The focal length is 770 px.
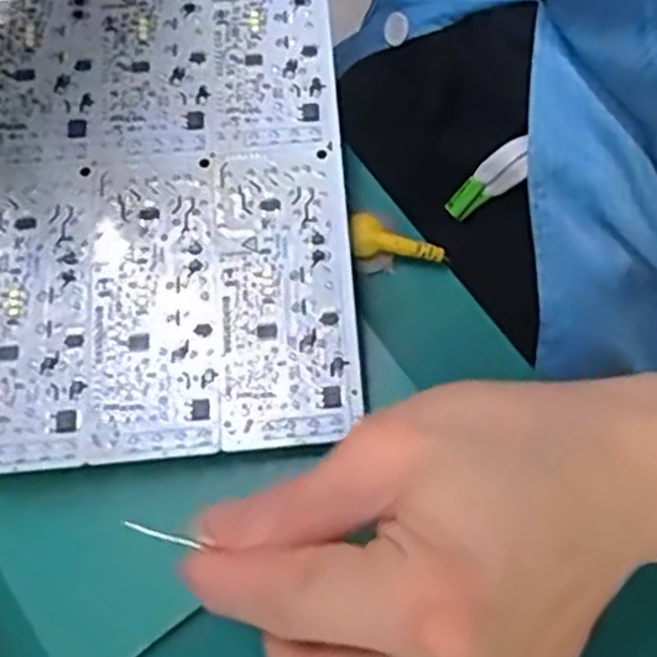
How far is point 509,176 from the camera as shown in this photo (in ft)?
1.338

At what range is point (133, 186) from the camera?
0.277 metres

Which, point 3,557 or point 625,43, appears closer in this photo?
point 3,557

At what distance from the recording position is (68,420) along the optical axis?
0.842 feet

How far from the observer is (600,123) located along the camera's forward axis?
1.268 feet

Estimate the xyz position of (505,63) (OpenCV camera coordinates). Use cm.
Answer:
(9.8, -14.7, 41.4)

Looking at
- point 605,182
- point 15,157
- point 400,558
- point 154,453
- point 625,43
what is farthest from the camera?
point 605,182

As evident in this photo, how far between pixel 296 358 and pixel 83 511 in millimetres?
90

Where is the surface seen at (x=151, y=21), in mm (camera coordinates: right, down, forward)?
(-68, -118, 293)

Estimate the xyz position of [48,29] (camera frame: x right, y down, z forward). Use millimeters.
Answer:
(-106, -114, 294)

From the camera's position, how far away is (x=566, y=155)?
1.292ft

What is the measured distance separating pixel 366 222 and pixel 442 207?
0.162 metres

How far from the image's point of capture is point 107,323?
0.264 m

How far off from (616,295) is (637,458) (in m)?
0.239

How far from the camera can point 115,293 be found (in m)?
0.267

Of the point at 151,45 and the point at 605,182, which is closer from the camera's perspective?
the point at 151,45

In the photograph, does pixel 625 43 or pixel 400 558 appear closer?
pixel 400 558

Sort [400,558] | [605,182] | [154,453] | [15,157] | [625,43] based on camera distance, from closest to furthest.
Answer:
[400,558], [154,453], [15,157], [625,43], [605,182]

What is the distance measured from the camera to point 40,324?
0.265 m

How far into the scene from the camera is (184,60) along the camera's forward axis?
28.9 cm

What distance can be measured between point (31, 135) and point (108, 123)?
0.089 feet

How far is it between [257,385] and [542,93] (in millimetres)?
242
